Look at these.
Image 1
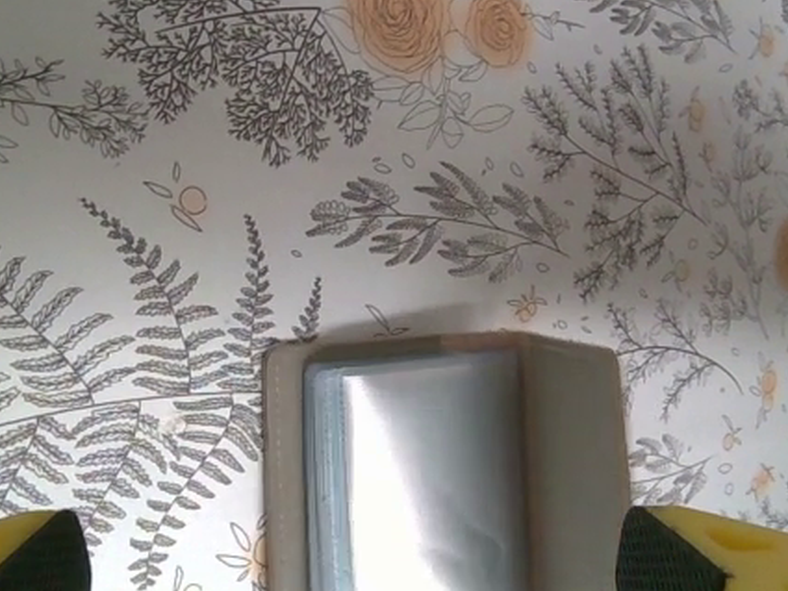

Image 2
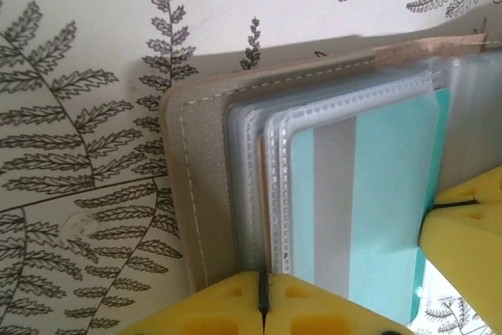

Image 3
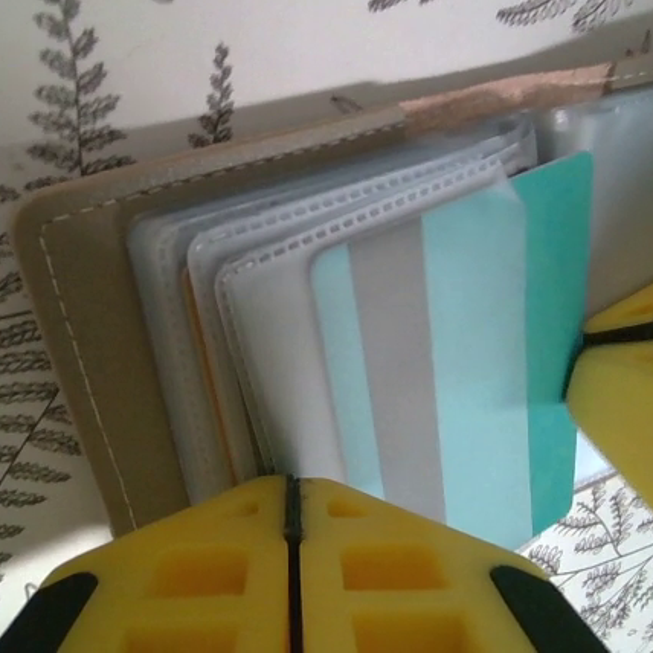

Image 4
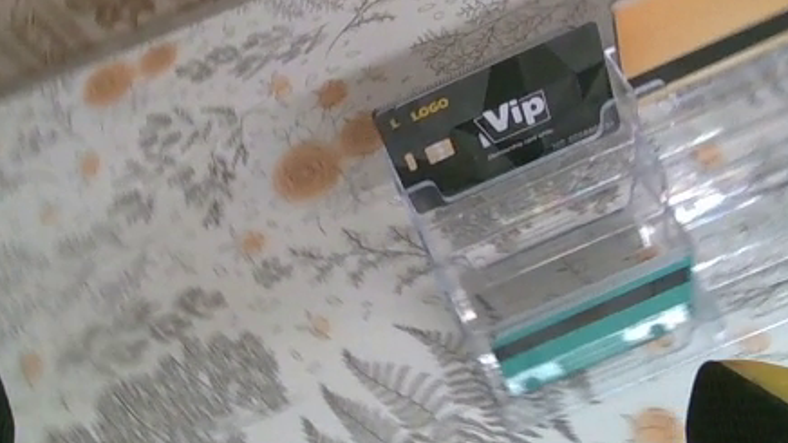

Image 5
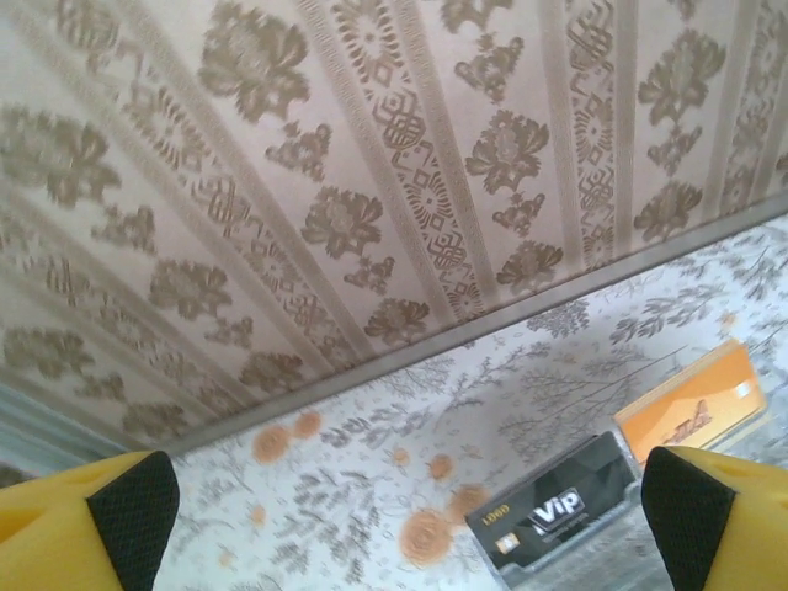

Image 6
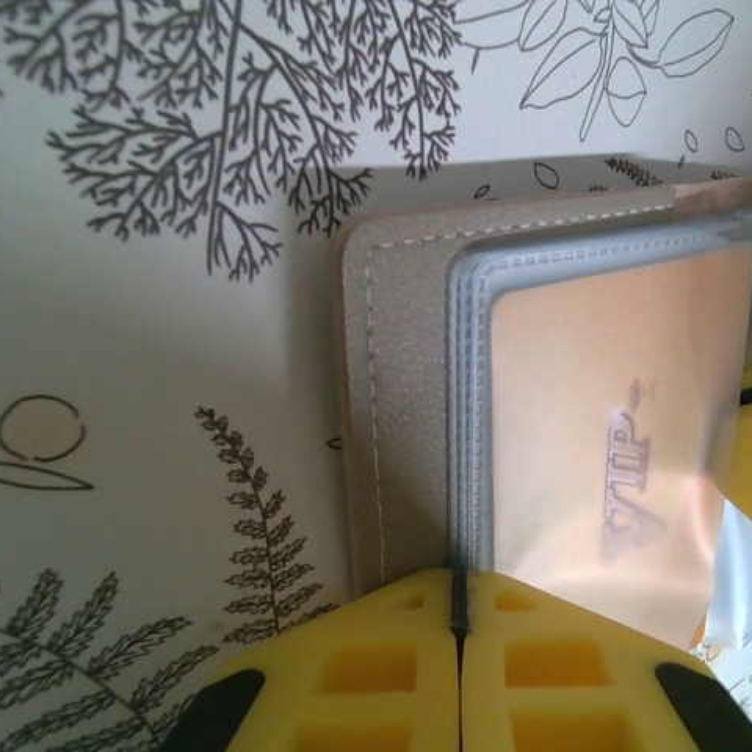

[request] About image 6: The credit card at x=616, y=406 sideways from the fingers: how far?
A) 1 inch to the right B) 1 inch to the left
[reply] A
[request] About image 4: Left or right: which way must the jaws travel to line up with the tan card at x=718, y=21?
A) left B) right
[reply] B
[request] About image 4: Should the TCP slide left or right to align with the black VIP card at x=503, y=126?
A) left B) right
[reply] B
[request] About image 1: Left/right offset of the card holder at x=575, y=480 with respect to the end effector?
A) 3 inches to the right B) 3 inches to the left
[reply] A
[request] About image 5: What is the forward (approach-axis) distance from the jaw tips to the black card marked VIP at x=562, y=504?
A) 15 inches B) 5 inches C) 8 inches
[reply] B
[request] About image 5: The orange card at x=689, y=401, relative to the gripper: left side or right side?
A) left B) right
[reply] B
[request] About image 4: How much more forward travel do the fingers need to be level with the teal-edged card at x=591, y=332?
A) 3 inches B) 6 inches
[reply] B
